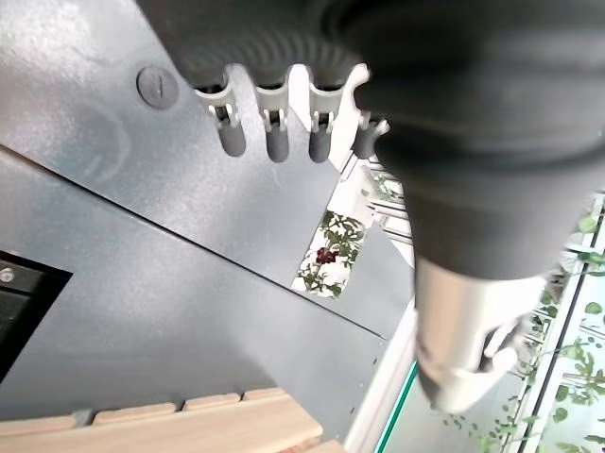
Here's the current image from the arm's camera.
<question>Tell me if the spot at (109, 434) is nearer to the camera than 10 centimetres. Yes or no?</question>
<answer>No.</answer>
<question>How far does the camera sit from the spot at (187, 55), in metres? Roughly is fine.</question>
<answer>0.08 metres.</answer>
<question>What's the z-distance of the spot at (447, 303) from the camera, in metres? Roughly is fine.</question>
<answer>0.07 metres.</answer>
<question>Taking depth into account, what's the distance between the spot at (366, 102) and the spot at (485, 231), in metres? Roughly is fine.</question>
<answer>0.04 metres.</answer>
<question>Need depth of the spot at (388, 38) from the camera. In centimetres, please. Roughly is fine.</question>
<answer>5 centimetres.</answer>
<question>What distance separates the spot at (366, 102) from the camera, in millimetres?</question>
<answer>68 millimetres.</answer>
